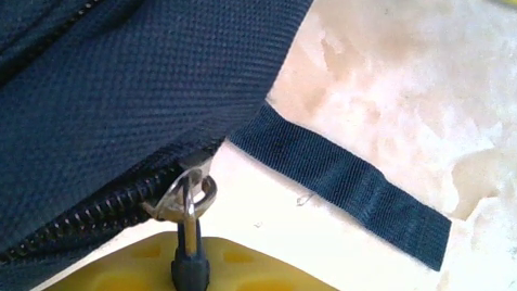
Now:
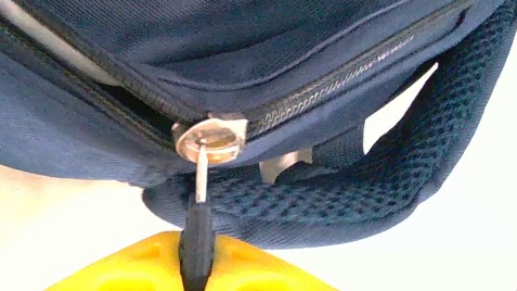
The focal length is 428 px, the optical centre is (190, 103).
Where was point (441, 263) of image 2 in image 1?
out of view
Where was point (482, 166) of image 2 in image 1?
[496, 230]
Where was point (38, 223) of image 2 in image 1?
out of view
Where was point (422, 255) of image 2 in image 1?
out of view
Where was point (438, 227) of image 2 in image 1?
out of view
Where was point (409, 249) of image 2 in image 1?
out of view
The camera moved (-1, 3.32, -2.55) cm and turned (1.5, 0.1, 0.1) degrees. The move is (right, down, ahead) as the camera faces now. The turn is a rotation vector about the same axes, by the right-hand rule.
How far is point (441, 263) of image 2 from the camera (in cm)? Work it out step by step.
Same point in image 1: out of view, so can't triangulate
Depth ≈ 21.2 cm
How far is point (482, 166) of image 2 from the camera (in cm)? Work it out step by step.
Same point in image 1: (496, 230)
Lens distortion: too large to triangulate
Depth ≈ 23.4 cm
